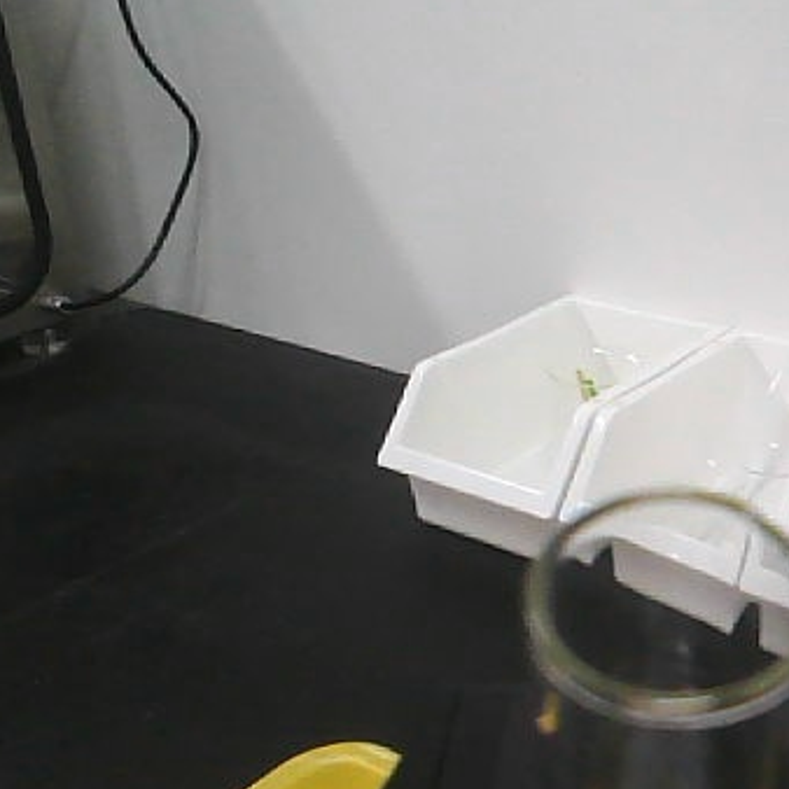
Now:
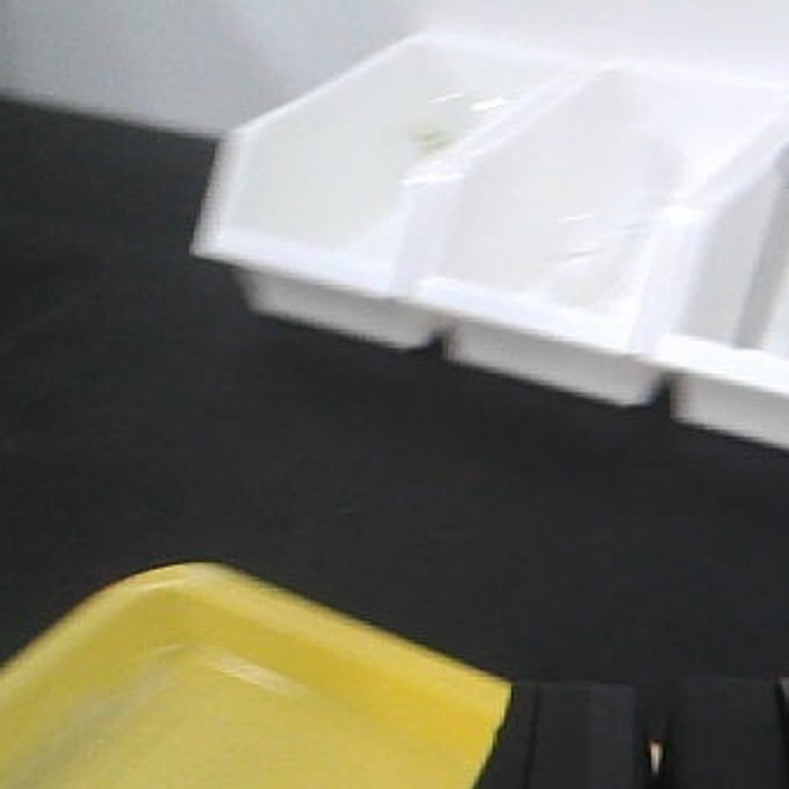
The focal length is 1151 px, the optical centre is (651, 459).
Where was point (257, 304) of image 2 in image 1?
[418, 513]
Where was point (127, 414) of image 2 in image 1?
[296, 602]
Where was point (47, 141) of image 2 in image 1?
[228, 354]
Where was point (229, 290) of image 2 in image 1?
[392, 498]
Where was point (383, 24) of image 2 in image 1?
[547, 283]
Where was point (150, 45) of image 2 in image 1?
[334, 282]
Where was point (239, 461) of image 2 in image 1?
[396, 653]
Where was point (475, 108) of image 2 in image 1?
[619, 359]
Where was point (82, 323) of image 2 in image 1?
[257, 517]
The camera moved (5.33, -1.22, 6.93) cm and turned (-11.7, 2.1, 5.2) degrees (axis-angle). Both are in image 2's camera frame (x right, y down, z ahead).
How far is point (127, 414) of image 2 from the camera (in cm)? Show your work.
In image 1: (296, 602)
Lens distortion: small
Corrected for the turn = (296, 602) rotated by (11.7, -2.1, -5.2) degrees = (256, 400)
Parallax in x = 256 − 127 = 129 px
Pixels from centre = 256 − 651 = -395 px
Depth = (focal length × move right − pixels from centre × move ahead) ÷ parallax = (1151 × 5.33 − (-395) × 6.93) ÷ 129 = (6134.83 − (-2737.35)) ÷ 129 = 8872.18 ÷ 129 = 68.8 cm
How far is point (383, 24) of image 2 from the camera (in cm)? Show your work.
In image 1: (547, 283)
Lens distortion: small
Corrected for the turn = (547, 283) rotated by (11.7, -2.1, -5.2) degrees = (470, 43)
Parallax in x = 470 − 383 = 87 px
Pixels from centre = 470 − 651 = -181 px
Depth = (focal length × move right − pixels from centre × move ahead) ÷ parallax = (1151 × 5.33 − (-181) × 6.93) ÷ 87 = (6134.83 − (-1254.33)) ÷ 87 = 7389.16 ÷ 87 = 84.9 cm
